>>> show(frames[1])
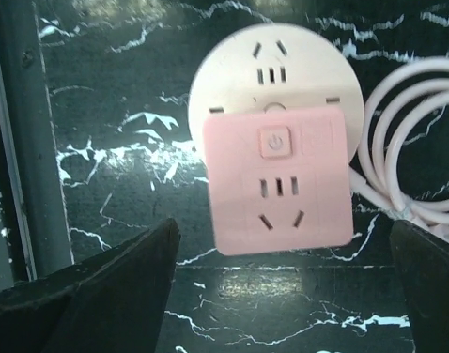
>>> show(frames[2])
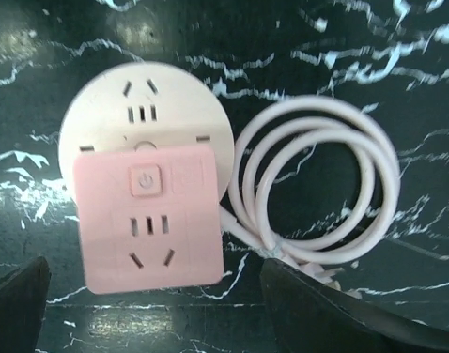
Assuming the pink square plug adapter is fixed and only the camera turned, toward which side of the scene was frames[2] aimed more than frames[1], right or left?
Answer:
Right
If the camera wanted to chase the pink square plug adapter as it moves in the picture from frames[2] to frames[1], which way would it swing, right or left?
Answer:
Right
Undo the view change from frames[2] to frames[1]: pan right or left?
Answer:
Right
